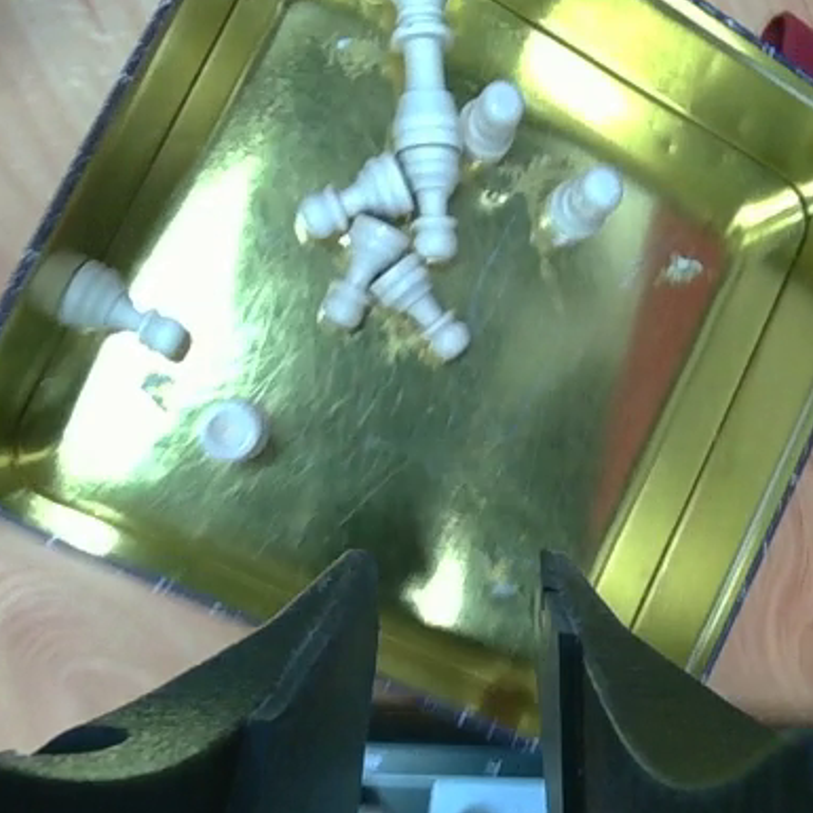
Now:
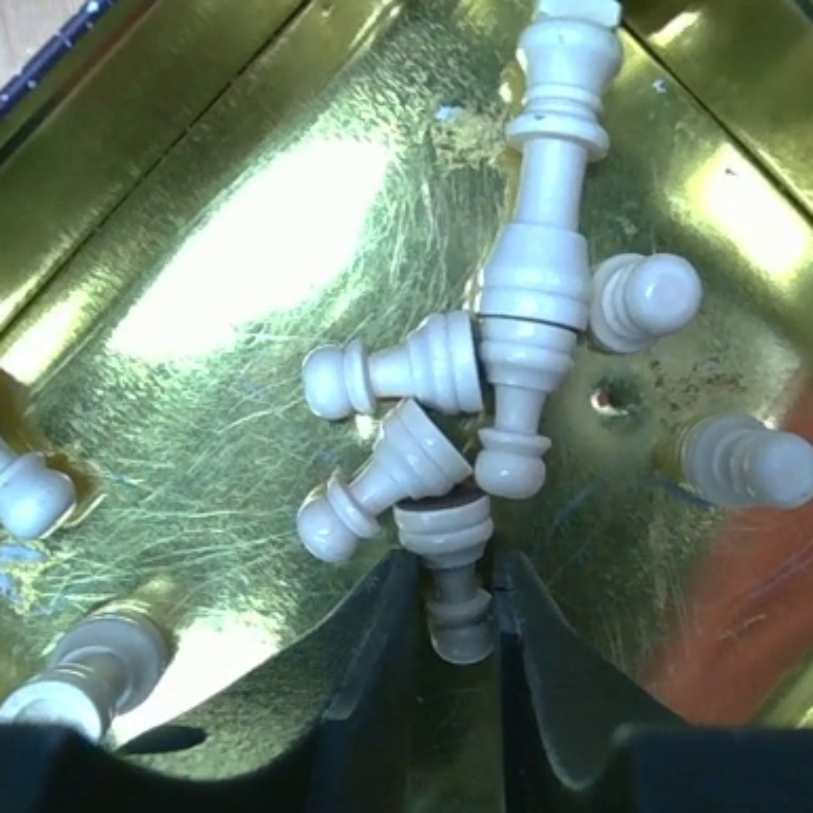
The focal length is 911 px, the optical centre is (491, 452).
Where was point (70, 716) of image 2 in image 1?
[237, 421]
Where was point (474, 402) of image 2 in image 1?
[406, 204]
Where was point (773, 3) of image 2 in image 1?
out of view
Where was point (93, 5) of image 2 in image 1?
[166, 0]
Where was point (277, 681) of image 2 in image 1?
on the gripper
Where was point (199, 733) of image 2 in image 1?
on the gripper
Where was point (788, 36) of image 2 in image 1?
out of view
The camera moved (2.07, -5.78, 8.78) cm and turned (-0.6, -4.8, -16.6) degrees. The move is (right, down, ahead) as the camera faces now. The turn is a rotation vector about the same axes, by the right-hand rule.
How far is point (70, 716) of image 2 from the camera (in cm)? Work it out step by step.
In image 1: (237, 421)
Lens distortion: small
Without the rotation = (237, 421) rotated by (0.6, 4.8, 16.6) degrees = (337, 353)
Disparity in y = 353 - 716 = -363 px
Pixels from centre = 353 - 452 = -99 px
Depth = (focal length * move down - pixels from centre * move ahead) / disparity = (911 * (-5.78) - (-99) * 8.78) / (-363) = (-5265.58 - (-869.22)) / (-363) = -4396.36 / (-363) = 12.1 cm
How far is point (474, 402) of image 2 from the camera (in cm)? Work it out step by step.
In image 1: (406, 204)
Lens distortion: small
Without the rotation = (406, 204) rotated by (0.6, 4.8, 16.6) degrees = (557, 191)
Disparity in y = 191 - 402 = -211 px
Pixels from centre = 191 - 452 = -261 px
Depth = (focal length * move down - pixels from centre * move ahead) / disparity = (911 * (-5.78) - (-261) * 8.78) / (-211) = (-5265.58 - (-2291.58)) / (-211) = -2974 / (-211) = 14.1 cm
